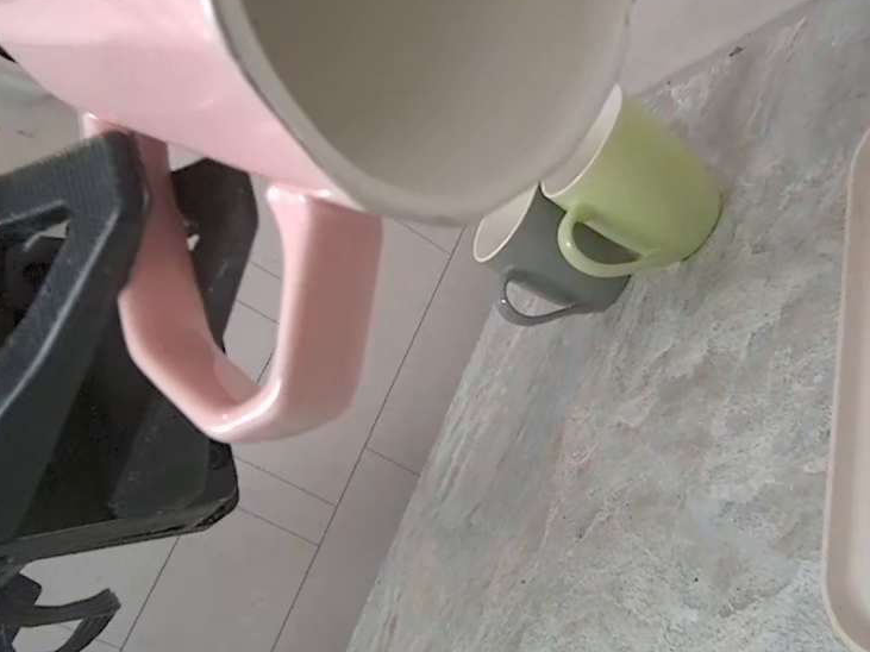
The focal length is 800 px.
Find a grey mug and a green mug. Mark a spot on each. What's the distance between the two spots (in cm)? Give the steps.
Grey mug: pixel (518, 250), depth ≈ 58.2 cm
Green mug: pixel (637, 190), depth ≈ 52.9 cm
Gap across the image ≈ 8.6 cm
Depth gap = 58.2 − 52.9 = 5.3 cm
Straight-line distance = √(gap across the image² + depth gap²) = √(8.6² + 5.3²) = 10.1 cm
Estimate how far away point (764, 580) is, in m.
0.378
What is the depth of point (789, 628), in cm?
35.3
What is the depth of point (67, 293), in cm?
14.0
